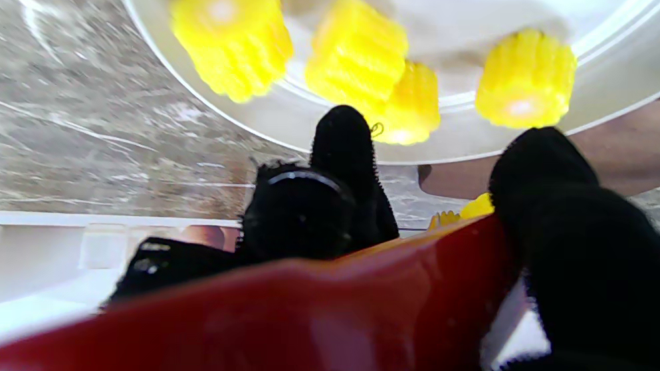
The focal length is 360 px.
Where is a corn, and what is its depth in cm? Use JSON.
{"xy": [228, 28], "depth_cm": 13.8}
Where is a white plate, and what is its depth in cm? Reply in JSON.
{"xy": [651, 18], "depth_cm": 17.0}
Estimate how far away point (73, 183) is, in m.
0.425
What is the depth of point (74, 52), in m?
0.210
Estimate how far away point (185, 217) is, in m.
0.563
